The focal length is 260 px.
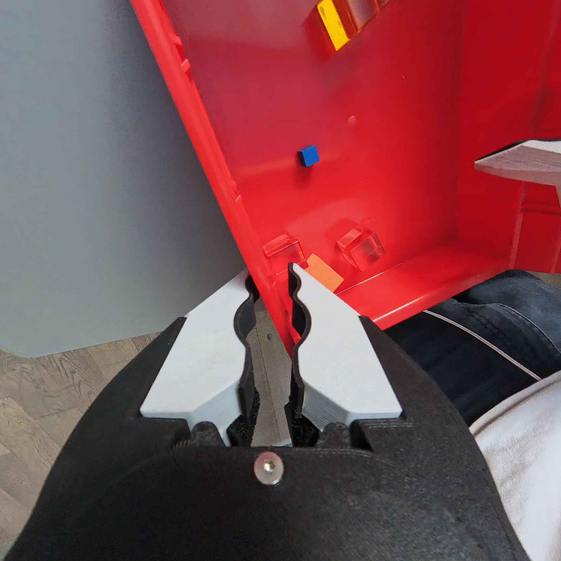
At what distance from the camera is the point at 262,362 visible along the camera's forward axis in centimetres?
125.1

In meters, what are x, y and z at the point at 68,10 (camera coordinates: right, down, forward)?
(-0.104, -0.132, 0.130)

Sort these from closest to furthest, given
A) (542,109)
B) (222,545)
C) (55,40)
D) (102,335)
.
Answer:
(222,545), (55,40), (542,109), (102,335)

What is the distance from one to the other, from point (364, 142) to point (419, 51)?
61mm

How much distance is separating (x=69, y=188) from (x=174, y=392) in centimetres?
16.1

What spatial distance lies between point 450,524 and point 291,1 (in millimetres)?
220

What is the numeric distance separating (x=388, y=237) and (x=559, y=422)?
0.593 feet

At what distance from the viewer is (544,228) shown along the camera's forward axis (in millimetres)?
181

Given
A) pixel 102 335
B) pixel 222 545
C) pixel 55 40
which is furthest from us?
pixel 102 335

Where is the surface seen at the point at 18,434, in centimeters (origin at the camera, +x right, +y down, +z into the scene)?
(-111.2, 65.5, 104.3)

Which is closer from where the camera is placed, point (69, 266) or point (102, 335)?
point (69, 266)

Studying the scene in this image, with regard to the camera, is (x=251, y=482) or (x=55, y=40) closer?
(x=251, y=482)

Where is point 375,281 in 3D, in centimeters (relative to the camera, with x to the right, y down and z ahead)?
(8.3, 0.2, 22.5)

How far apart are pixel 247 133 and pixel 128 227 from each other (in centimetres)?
10.1

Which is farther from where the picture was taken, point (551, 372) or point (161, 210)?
point (551, 372)

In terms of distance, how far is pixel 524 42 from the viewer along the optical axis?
0.517 ft

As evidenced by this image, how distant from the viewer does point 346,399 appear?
0.215 ft

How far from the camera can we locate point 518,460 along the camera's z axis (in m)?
0.18

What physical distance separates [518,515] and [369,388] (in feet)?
0.69

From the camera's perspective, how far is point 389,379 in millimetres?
71

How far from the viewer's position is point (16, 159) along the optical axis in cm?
14.6

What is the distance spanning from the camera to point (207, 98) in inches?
5.87

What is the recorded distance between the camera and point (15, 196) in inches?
5.98
